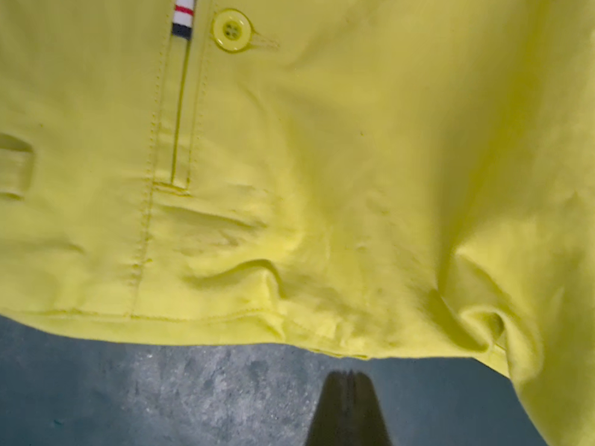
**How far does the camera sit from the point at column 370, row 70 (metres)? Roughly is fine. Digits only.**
0.18

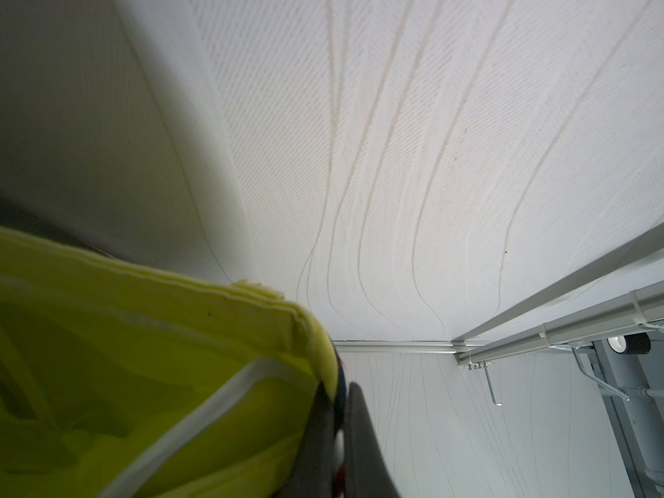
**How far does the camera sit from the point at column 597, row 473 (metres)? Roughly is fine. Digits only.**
0.75

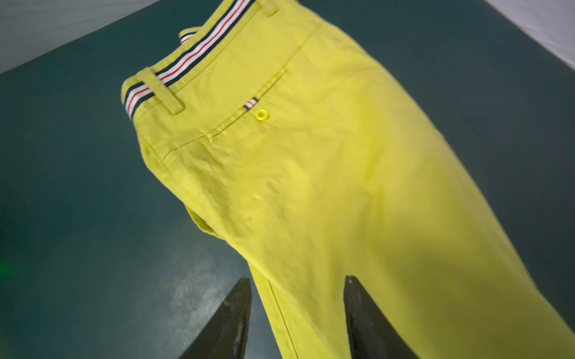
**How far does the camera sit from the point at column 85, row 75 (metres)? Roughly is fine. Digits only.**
0.31

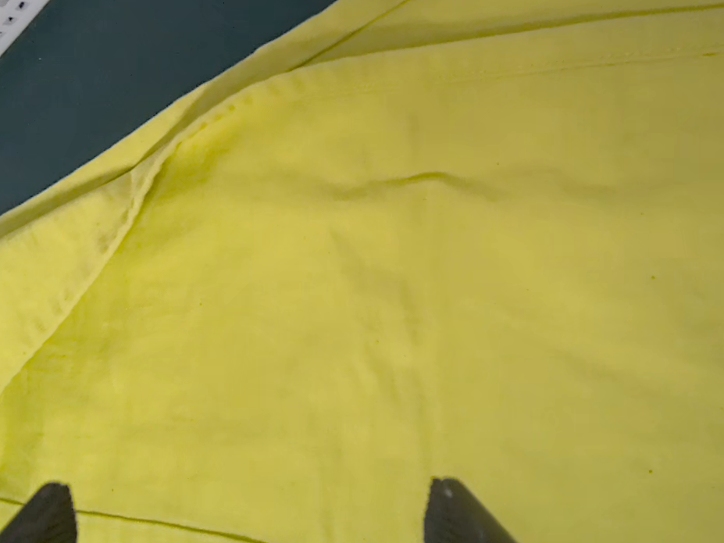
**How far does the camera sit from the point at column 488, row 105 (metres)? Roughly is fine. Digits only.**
0.20

